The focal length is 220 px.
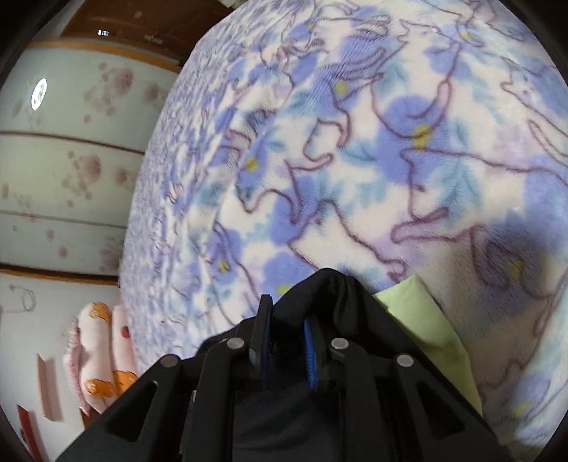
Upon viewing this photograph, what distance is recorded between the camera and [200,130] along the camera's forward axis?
0.292m

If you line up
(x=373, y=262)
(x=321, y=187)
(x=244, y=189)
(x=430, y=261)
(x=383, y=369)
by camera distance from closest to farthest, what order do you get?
(x=383, y=369), (x=430, y=261), (x=373, y=262), (x=321, y=187), (x=244, y=189)

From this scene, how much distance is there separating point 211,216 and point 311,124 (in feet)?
0.425

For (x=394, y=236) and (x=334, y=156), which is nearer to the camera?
(x=394, y=236)

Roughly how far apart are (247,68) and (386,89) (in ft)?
0.680

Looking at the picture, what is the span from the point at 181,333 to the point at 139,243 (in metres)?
0.558

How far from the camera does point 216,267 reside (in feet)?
0.652

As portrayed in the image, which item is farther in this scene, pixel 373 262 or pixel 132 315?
pixel 132 315

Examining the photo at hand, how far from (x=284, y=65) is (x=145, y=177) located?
0.790 metres

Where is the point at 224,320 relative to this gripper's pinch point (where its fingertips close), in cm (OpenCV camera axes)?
(-5.7, 3.5, 5.8)

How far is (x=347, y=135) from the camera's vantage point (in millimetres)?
119

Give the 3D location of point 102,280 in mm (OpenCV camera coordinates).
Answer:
(-1902, 388, 1641)

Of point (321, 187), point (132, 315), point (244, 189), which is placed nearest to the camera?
point (321, 187)

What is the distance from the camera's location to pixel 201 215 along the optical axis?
0.217 metres

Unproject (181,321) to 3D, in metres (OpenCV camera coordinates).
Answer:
(-0.147, 0.111, 0.270)

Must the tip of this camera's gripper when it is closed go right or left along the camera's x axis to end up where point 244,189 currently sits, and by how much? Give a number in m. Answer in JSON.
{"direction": "left", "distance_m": 0.035}

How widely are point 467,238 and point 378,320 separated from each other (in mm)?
59

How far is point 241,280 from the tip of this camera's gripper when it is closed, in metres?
0.058

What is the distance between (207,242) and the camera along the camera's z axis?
0.212m

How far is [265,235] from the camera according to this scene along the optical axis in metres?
0.158

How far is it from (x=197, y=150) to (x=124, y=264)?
3.683 ft

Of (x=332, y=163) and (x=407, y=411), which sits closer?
(x=407, y=411)

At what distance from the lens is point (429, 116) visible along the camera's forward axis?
83mm

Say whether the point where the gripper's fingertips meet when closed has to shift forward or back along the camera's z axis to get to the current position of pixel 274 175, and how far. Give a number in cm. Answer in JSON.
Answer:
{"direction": "forward", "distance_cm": 2.7}

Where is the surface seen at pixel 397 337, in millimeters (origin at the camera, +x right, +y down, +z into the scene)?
(53, 44, 86)

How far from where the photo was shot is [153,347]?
0.445m

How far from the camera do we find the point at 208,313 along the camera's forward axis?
0.209 metres
